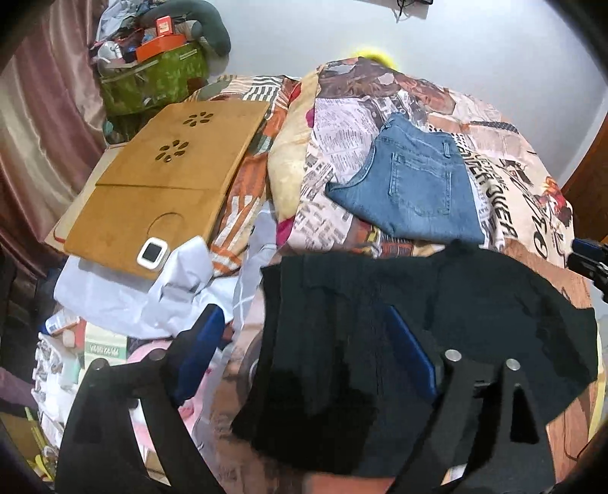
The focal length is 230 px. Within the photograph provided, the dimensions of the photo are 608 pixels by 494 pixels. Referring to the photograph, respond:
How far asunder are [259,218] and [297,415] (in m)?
0.289

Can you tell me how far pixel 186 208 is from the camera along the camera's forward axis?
328mm

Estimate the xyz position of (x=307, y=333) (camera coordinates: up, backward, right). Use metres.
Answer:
(-0.071, -0.180, 0.002)

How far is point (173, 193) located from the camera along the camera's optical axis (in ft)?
1.120

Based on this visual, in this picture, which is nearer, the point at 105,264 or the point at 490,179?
the point at 105,264

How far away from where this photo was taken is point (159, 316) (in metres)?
0.229

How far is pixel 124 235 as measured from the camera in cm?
29.2

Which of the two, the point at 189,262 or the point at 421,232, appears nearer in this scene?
the point at 189,262

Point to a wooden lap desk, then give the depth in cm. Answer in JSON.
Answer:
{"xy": [163, 179], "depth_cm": 35.6}

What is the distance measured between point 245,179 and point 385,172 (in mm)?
250

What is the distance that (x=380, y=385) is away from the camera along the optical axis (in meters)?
0.161

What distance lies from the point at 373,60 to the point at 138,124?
4.893ft

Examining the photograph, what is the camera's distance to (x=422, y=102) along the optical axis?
479 millimetres

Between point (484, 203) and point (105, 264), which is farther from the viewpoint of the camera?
point (484, 203)

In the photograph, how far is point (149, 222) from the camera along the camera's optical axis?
0.309 meters

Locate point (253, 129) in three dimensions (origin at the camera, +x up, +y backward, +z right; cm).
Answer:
(25.2, -45.4, -11.1)

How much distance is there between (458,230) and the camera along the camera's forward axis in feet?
0.935

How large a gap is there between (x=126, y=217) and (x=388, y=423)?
0.450 meters

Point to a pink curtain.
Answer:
(34,144)
